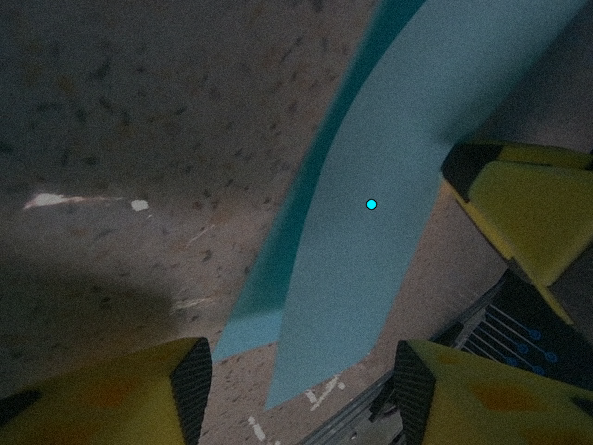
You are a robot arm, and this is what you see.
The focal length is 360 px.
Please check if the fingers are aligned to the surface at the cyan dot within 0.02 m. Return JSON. {"answer": false}
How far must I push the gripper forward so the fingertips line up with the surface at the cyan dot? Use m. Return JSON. {"answer_m": 0.053}
